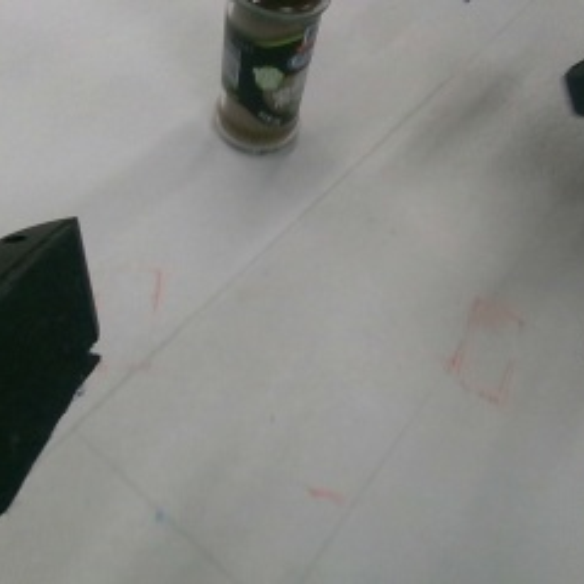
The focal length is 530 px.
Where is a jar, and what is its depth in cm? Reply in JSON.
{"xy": [268, 25], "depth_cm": 19.1}
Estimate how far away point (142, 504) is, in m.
0.173
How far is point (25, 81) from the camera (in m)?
0.247
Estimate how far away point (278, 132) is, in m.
0.243
